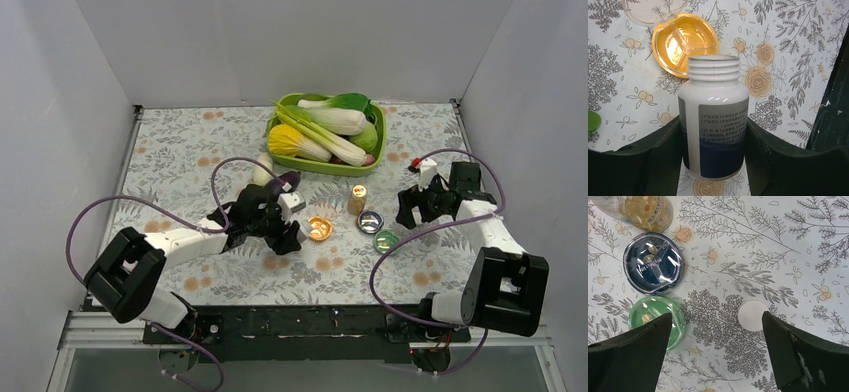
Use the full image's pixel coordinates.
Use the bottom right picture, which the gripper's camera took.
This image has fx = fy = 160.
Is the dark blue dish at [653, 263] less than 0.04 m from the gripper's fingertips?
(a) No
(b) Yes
a
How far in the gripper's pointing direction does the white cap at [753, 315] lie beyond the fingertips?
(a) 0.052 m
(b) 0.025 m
b
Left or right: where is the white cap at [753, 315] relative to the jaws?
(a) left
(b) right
b
